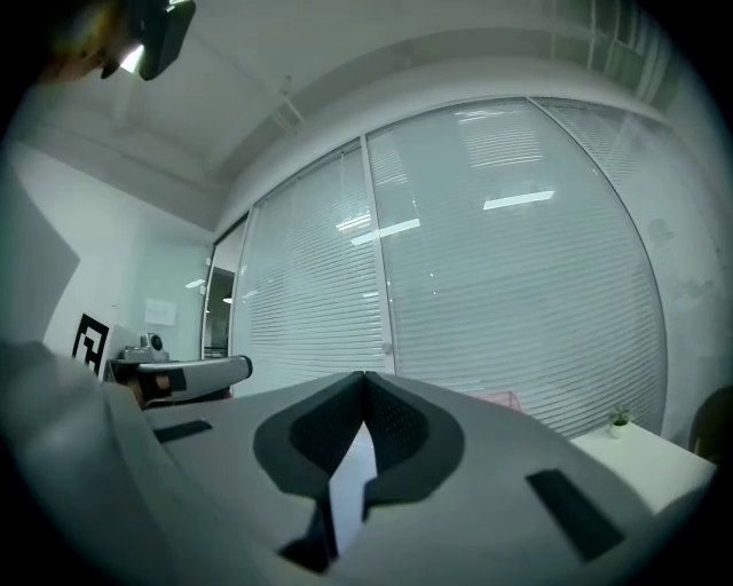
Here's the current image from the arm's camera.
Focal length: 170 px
1. Distance of pixel x=376, y=226 from the lens? Roughly is fine. Answer in a sentence.
It's roughly 673 mm from the lens.
2. Need depth of pixel x=245, y=192 from the camera. Roughly is fine. Tell me briefly.
Somewhere near 1443 mm.
3. Does pixel x=320, y=348 or pixel x=488, y=287 sit farther from the camera? Answer in a sentence.
Pixel x=320, y=348, it's more distant.
4. Work out whether pixel x=369, y=310 or pixel x=228, y=244 is the more distant one. Answer in a sentence.
It's pixel x=228, y=244.
5. What depth would a depth sensor at the camera report for pixel x=281, y=230? Roughly is fine. Answer in a sentence.
I'd estimate 988 mm.
